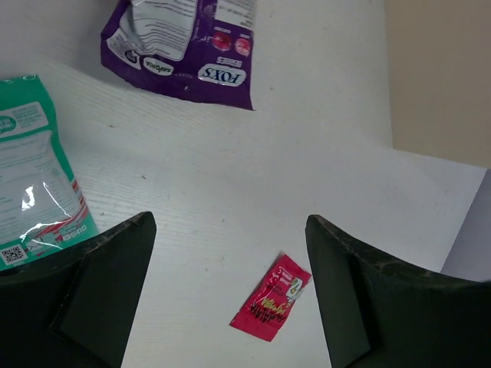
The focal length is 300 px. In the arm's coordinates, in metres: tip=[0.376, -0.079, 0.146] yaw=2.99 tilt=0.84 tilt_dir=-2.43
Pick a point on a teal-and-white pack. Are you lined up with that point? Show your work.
Teal-and-white pack: pixel (44, 215)
Going straight down, the gripper lands at: (144, 172)
Error right in the picture ≈ -0.074 m
Error up in the picture ≈ -0.012 m
Picture right, in the arm's axes = (cos(yaw), sin(yaw)) = (cos(2.99), sin(2.99)) = (-0.989, 0.151)
Picture up, in the arm's axes = (-sin(yaw), cos(yaw)) = (-0.151, -0.989)
Move = error right · picture right + error up · picture up = -0.074 · (-0.989, 0.151) + (-0.012) · (-0.151, -0.989) = (0.075, 0.001) m
Target = tip + move = (0.376, -0.079) + (0.075, 0.001) = (0.451, -0.078) m
Length of the move = √(0.075² + 0.001²) = 0.075 m
Lined up (within 0.02 m)? 0.075 ≥ 0.02, so no
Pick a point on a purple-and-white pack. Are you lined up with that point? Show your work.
Purple-and-white pack: pixel (181, 49)
Going straight down, the gripper lands at: (144, 172)
Error right in the picture ≈ 0.021 m
Error up in the picture ≈ 0.090 m
Picture right, in the arm's axes = (cos(yaw), sin(yaw)) = (cos(2.99), sin(2.99)) = (-0.989, 0.151)
Picture up, in the arm's axes = (-sin(yaw), cos(yaw)) = (-0.151, -0.989)
Move = error right · picture right + error up · picture up = 0.021 · (-0.989, 0.151) + 0.090 · (-0.151, -0.989) = (-0.034, -0.086) m
Target = tip + move = (0.376, -0.079) + (-0.034, -0.086) = (0.342, -0.165) m
Length of the move = √((-0.034)² + (-0.086)²) = 0.092 m
Lined up (within 0.02 m)? 0.092 ≥ 0.02, so no
